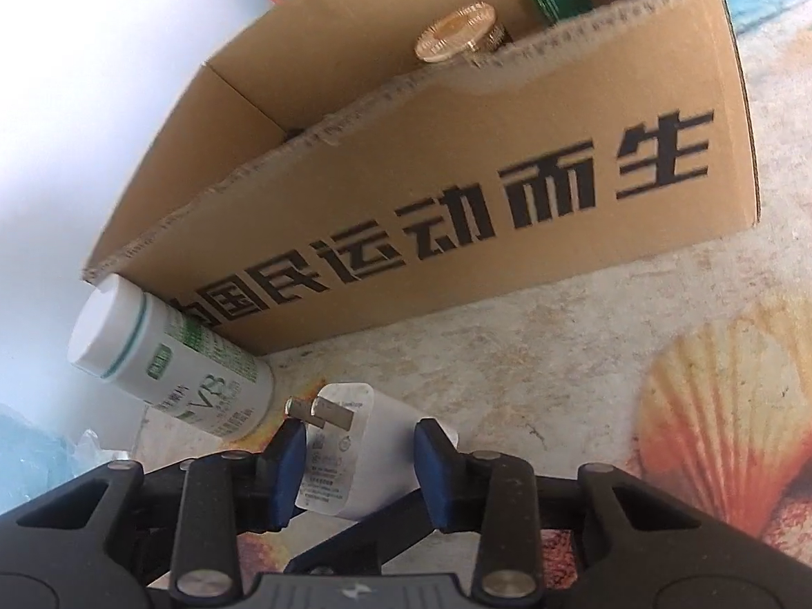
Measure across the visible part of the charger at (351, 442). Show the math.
Actual size ≈ 3.8 cm
Edge pixels: (342, 517), (360, 383)
Size in the image = √((360 - 342)² + (517 - 383)²) = 135 px
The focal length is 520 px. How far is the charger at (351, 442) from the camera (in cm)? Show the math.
Distance from the camera = focal length × actual size / size in the image = 520 × 3.8 / 135 = 14.6 cm
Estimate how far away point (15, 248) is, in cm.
77.6
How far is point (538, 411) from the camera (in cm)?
18.3
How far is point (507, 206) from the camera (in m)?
0.167
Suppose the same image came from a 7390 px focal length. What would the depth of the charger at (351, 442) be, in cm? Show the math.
Distance from the camera = focal length × actual size / size in the image = 7390 × 3.8 / 135 = 208.0 cm
